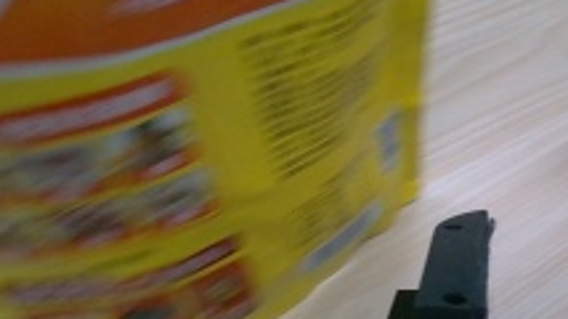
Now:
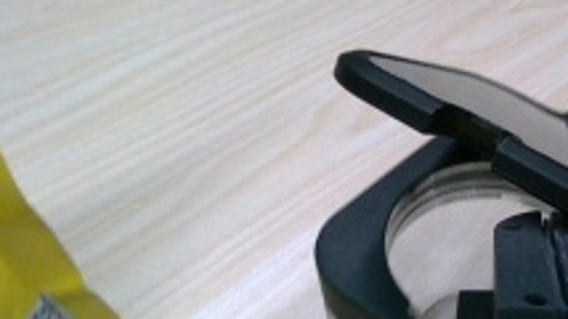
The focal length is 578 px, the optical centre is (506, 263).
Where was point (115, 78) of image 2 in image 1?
out of view
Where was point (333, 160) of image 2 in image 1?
[560, 74]
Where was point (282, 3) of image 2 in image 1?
out of view
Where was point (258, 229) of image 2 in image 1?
[500, 117]
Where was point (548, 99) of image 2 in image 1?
out of view
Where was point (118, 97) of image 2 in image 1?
out of view
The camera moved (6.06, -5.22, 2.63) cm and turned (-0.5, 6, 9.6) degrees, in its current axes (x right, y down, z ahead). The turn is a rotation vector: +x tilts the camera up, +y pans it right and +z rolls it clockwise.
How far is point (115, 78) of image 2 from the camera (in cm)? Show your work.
Match in image 1: out of view, so can't triangulate
Estimated depth ~ 28.5 cm
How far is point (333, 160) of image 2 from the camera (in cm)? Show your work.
Match in image 1: (560, 74)
Lens distortion: small
Corrected for the turn = (560, 74) rotated by (0.5, -6, -9.6) degrees = (467, 67)
Shift in x = 467 - 333 = 134 px
Pixels from centre = 467 - 506 = -39 px
Depth = (focal length * move right - pixels from centre * move ahead) / shift = (578 * 6.06 - (-39) * 2.63) / 134 = (3502.68 - (-102.57)) / 134 = 3605.25 / 134 = 26.9 cm
